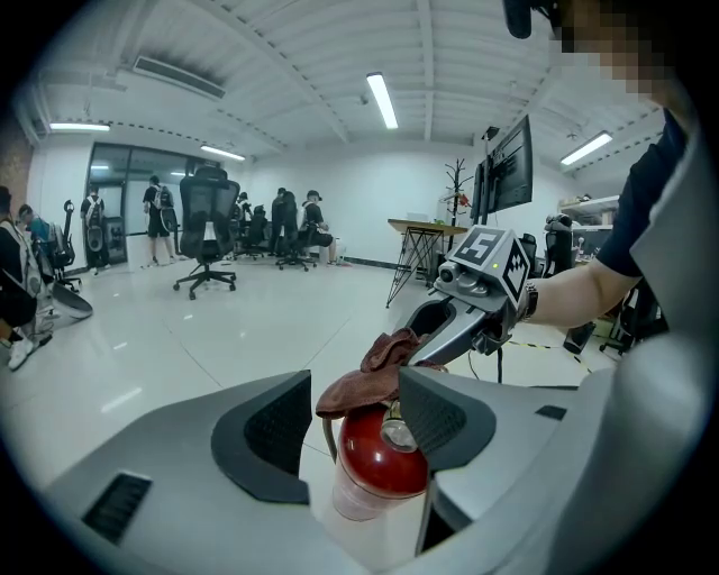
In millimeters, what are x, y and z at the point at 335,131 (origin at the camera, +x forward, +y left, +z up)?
(2766, 385, 3039)

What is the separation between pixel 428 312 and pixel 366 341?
0.806 meters

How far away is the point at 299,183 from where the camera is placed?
3.760 m

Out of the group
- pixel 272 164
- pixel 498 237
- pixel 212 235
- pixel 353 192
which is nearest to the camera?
pixel 498 237

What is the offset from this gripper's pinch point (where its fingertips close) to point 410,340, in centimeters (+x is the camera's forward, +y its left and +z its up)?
(6.7, -5.4, -1.3)

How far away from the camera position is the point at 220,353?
672 millimetres

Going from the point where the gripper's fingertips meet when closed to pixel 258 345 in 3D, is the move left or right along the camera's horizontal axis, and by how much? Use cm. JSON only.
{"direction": "left", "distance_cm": 51.2}

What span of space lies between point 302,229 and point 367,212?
1.499 meters

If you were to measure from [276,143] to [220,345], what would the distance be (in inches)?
191.23

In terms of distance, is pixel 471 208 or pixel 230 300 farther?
pixel 471 208

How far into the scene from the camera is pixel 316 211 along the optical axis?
263.7 cm

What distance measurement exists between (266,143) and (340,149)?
1.844 m

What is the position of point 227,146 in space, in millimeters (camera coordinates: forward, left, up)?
(3245, 3501, 3729)

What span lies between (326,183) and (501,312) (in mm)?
4181

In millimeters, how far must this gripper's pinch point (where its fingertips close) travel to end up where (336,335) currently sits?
931

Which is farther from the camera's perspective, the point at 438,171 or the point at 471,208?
the point at 438,171

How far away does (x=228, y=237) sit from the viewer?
134.5 cm

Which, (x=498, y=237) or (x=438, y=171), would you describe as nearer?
(x=498, y=237)

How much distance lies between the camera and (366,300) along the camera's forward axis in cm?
162.4

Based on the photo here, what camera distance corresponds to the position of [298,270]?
8.621ft

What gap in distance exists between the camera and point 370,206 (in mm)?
3357

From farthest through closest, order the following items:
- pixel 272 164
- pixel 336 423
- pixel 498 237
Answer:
1. pixel 272 164
2. pixel 336 423
3. pixel 498 237

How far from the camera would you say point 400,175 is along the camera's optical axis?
119.62 inches

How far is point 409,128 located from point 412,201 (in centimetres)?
154.2

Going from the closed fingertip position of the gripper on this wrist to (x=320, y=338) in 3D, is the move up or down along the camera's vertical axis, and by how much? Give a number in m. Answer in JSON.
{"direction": "down", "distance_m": 0.278}

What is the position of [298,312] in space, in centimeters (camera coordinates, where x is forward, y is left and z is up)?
(122.1, 42.0, -23.7)

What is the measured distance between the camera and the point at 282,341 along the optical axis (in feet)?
2.815
